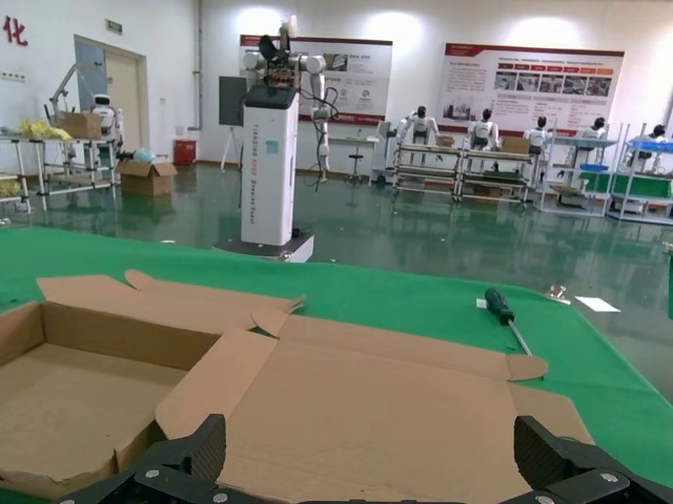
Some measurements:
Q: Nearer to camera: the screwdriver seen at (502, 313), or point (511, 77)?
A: I'd say the screwdriver seen at (502, 313).
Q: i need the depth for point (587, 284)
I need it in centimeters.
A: Maybe 325.1 centimeters.
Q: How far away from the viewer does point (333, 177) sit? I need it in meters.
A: Roughly 6.903 meters from the viewpoint.
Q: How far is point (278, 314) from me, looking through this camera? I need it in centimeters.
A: 46.8 centimeters.
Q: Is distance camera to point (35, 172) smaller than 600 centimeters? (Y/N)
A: Y
